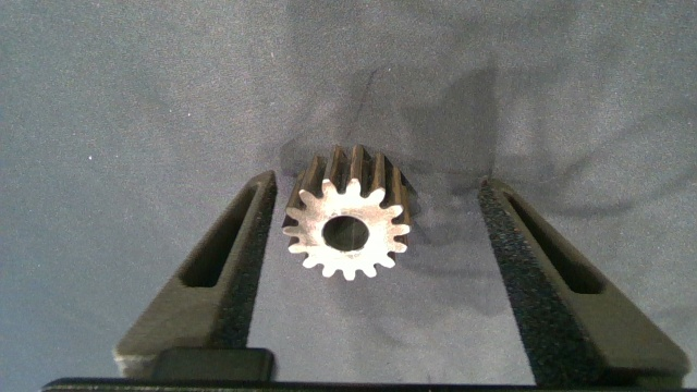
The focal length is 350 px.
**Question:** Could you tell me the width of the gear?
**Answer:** Just about 37 mm.

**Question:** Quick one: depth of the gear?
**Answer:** About 121 mm from the camera.

